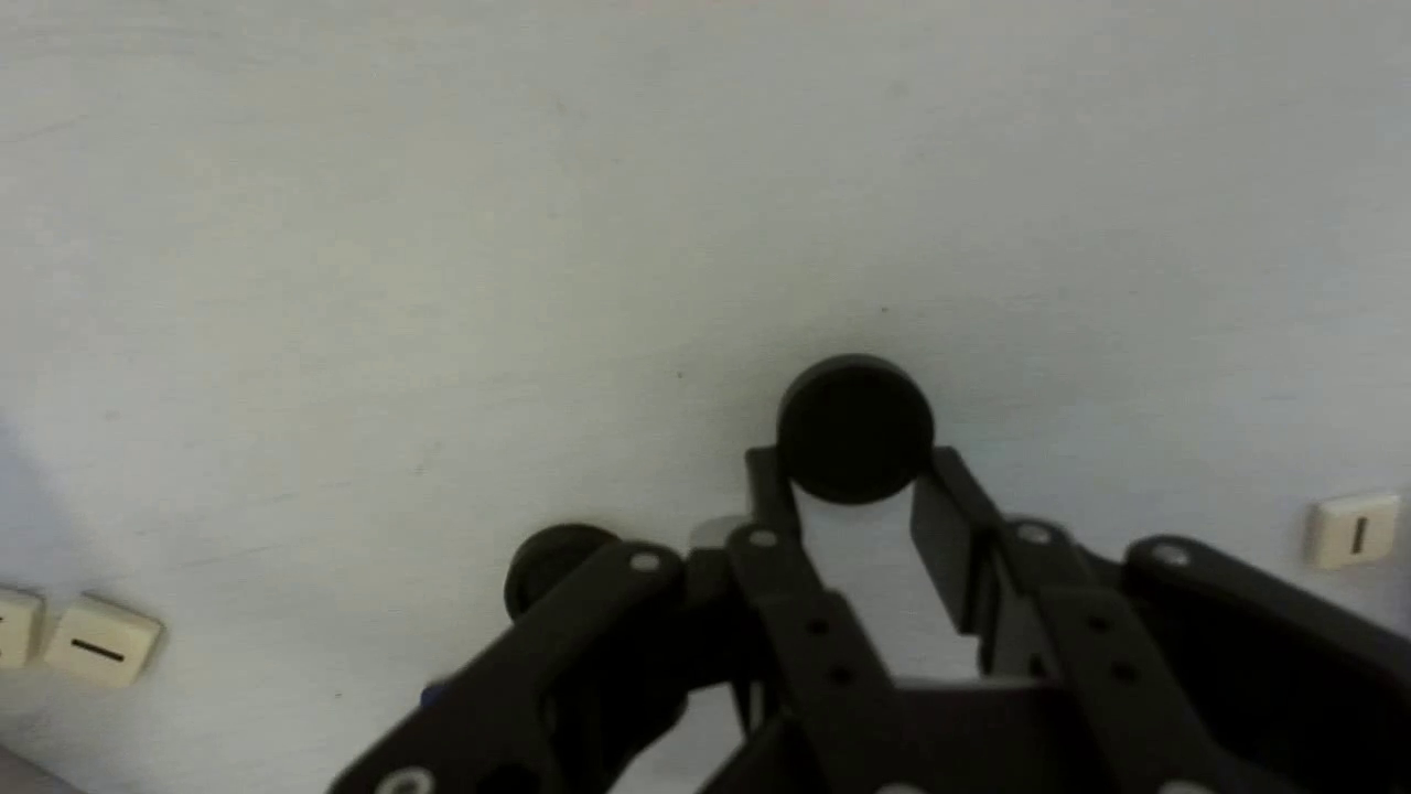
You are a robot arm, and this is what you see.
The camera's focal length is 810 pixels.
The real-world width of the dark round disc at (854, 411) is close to 3.2 cm.
